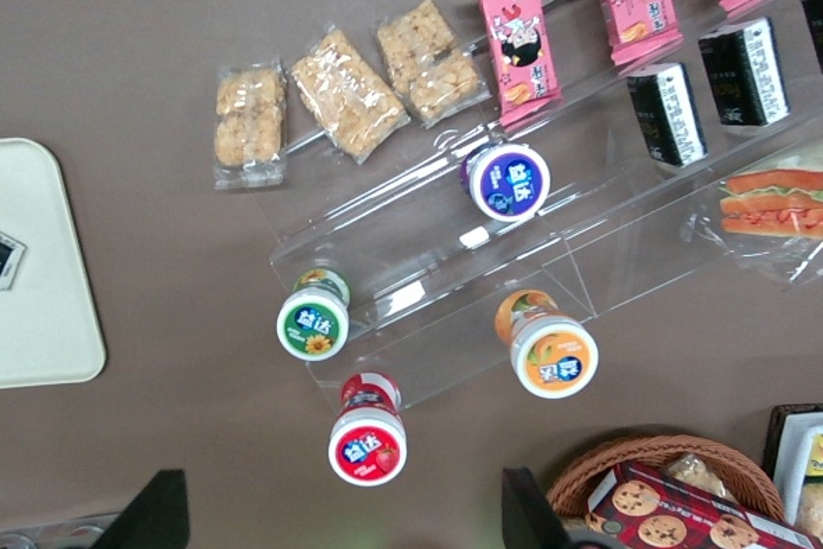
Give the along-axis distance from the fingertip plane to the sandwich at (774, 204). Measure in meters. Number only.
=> 0.227
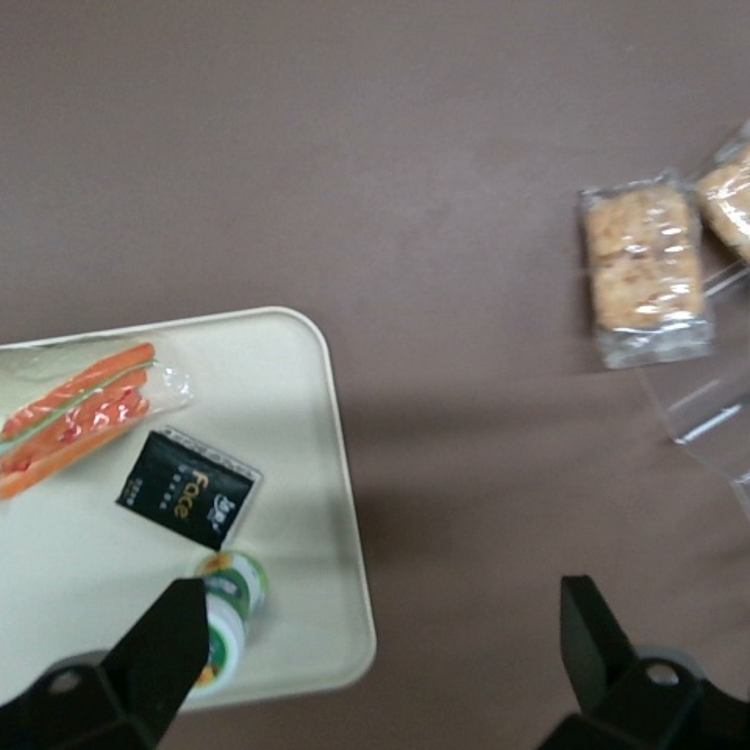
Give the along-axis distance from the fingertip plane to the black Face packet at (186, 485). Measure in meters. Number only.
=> 0.216
